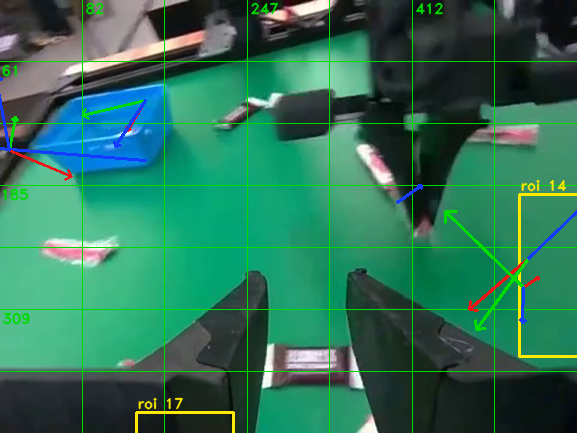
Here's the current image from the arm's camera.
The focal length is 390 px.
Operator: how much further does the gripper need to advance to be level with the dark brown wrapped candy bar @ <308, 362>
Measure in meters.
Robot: 0.123 m
